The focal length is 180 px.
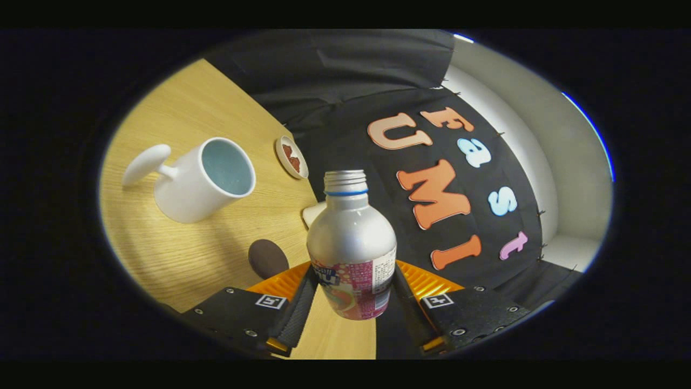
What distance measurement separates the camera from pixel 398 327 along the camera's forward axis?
717 mm

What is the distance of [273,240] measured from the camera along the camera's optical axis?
0.31m

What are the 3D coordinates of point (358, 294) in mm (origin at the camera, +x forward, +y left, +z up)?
(110, -6, -76)

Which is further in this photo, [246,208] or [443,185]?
[443,185]

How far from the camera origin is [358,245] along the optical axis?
100 millimetres

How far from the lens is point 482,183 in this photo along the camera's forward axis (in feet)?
2.47

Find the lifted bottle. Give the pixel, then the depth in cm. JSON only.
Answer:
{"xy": [351, 243], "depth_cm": 10.0}

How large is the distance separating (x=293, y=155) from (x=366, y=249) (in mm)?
588

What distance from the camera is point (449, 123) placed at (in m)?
0.81

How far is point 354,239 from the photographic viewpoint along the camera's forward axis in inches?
3.97

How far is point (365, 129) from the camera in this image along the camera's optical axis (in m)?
0.86

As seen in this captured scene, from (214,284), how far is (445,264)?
2.978 feet

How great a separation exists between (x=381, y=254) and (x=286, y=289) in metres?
0.07

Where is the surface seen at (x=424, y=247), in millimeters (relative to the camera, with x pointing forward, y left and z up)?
(764, -350, -247)

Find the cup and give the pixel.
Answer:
[201,181]

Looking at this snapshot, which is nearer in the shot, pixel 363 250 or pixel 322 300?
pixel 363 250

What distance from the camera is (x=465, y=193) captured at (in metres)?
0.76

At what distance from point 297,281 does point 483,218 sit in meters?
0.97
